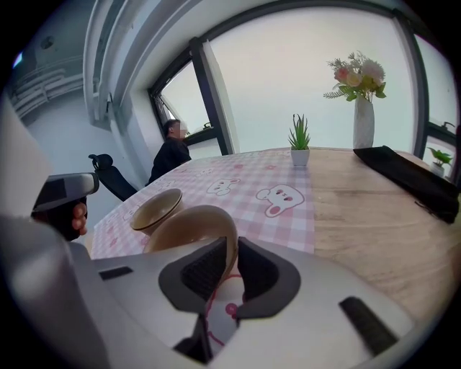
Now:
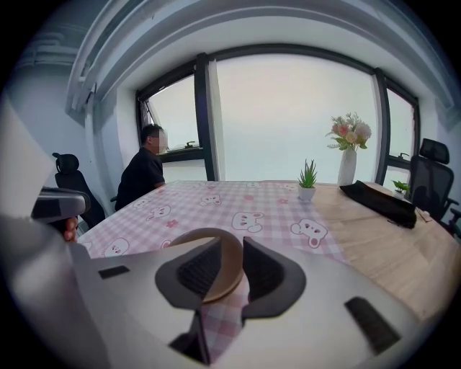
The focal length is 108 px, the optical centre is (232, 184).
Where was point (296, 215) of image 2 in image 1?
[275, 181]
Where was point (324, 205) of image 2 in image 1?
[321, 170]
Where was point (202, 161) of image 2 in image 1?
[215, 139]
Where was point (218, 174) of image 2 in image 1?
[233, 149]
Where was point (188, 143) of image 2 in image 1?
[205, 125]
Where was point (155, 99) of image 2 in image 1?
[166, 92]
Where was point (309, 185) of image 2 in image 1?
[302, 146]
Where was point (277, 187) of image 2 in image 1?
[275, 154]
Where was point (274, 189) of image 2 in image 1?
[270, 157]
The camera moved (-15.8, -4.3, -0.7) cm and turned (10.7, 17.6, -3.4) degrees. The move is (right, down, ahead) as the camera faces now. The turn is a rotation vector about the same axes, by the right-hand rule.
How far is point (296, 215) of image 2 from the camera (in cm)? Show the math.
Match in image 1: (275, 181)
Lens distortion: too large to triangulate
Estimated depth ≈ 27.1 cm
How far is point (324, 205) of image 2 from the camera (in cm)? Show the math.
Match in image 1: (321, 170)
Lens distortion: too large to triangulate
Estimated depth ≈ 29.5 cm
